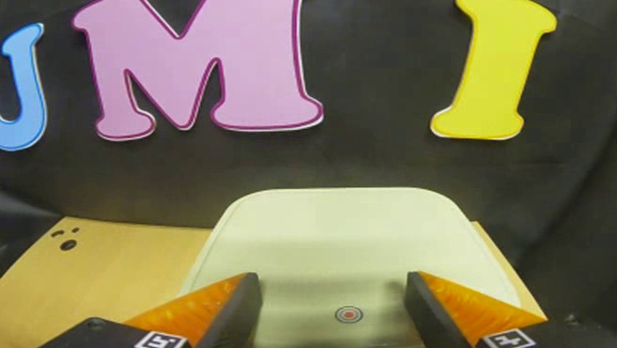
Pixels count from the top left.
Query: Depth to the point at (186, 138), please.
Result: 16.8 in
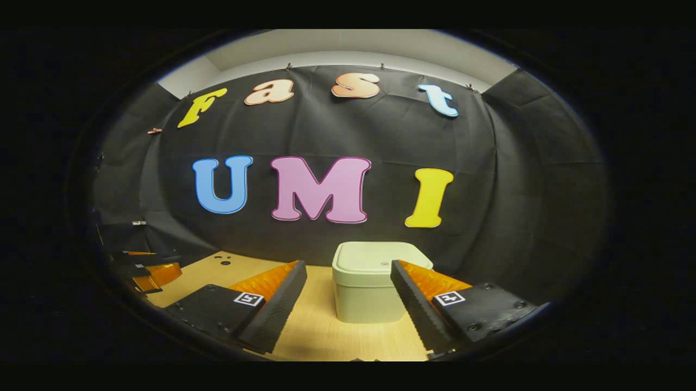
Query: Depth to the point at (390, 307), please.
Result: 13.6 in
